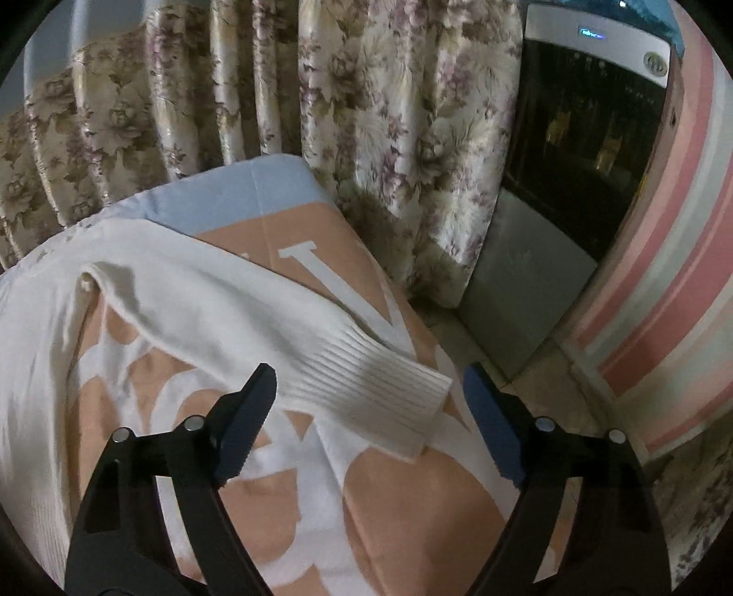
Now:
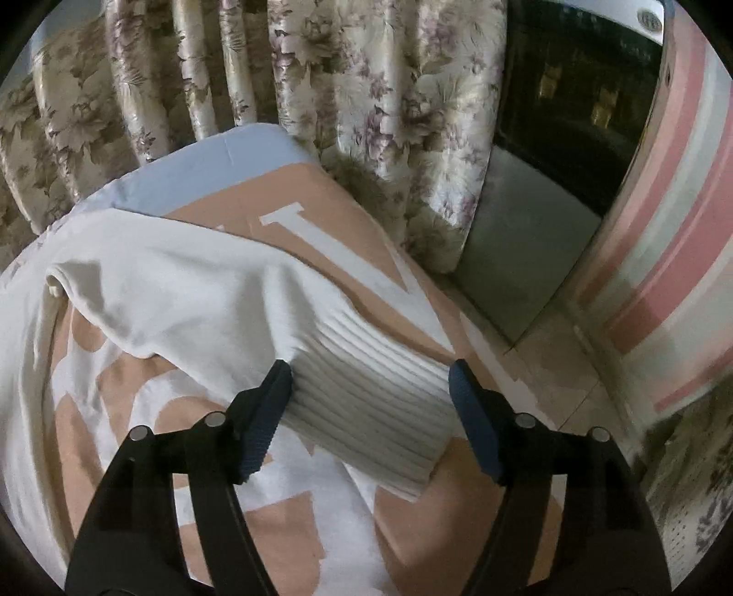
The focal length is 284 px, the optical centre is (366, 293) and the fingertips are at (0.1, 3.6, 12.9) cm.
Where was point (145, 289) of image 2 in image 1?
[175, 299]
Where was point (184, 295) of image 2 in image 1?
[211, 309]
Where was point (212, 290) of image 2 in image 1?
[236, 309]
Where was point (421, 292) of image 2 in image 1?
[403, 325]
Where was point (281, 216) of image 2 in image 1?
[297, 251]
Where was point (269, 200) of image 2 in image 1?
[287, 235]
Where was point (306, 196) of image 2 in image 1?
[319, 236]
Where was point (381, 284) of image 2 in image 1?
[372, 317]
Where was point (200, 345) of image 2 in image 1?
[224, 351]
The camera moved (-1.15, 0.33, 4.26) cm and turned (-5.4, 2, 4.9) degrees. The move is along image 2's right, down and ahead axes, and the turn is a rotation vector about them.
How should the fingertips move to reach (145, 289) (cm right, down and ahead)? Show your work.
Match in image 1: (175, 299)
Lens distortion: too large to triangulate
Estimated depth ≈ 16.3 cm
Right of the camera ≈ -16.4 cm
Down from the camera ≈ -0.2 cm
Offset = (right, down, depth) − fingertips = (-16.4, -0.2, 16.3) − (0.1, 3.6, 12.9) = (-16.5, -3.8, 3.4) cm
Would closing now pinch that exact spot? no
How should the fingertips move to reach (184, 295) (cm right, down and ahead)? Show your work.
Match in image 1: (211, 309)
Lens distortion: too large to triangulate
Estimated depth ≈ 15.6 cm
Right of the camera ≈ -11.8 cm
Down from the camera ≈ 0.2 cm
Offset = (right, down, depth) − fingertips = (-11.8, 0.2, 15.6) − (0.1, 3.6, 12.9) = (-11.9, -3.4, 2.7) cm
Would closing now pinch that exact spot? no
